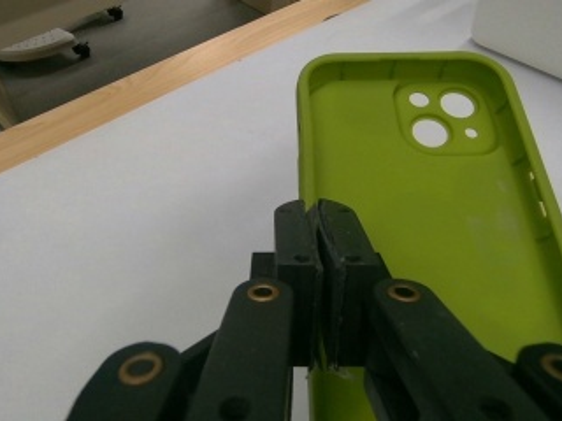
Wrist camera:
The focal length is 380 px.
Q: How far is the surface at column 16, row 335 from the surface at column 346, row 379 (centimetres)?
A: roughly 21.3 centimetres
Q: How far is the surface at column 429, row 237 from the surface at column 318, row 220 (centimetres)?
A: roughly 3.0 centimetres
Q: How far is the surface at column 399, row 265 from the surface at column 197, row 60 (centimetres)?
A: roughly 38.8 centimetres
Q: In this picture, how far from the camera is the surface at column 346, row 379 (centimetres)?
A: roughly 8.4 centimetres
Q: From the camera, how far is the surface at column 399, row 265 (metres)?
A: roughly 0.096 metres
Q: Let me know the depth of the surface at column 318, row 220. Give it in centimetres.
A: roughly 9.2 centimetres
